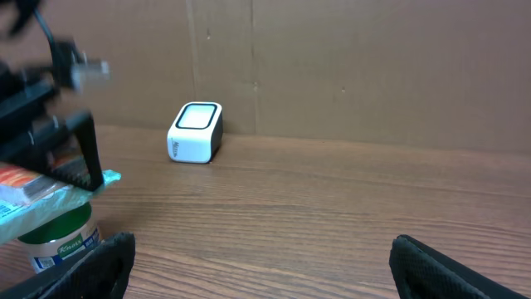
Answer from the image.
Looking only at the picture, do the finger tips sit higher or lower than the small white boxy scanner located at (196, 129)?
lower

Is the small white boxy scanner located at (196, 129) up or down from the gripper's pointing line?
down

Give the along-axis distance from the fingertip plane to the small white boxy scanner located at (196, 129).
0.415 m

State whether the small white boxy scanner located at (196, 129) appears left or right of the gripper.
left

